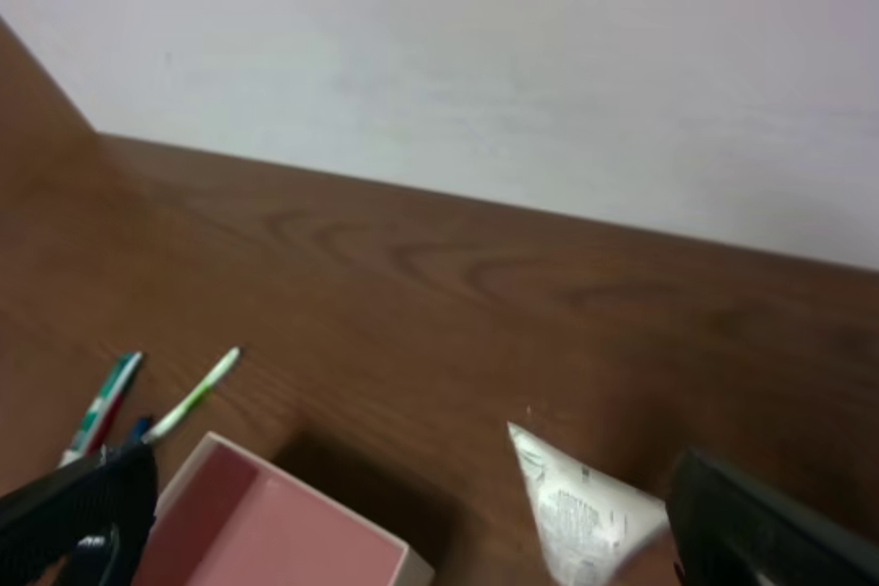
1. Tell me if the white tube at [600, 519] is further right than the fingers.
yep
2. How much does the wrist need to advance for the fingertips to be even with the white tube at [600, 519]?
109 mm
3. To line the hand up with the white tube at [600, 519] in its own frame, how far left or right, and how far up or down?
right 91 mm and down 129 mm
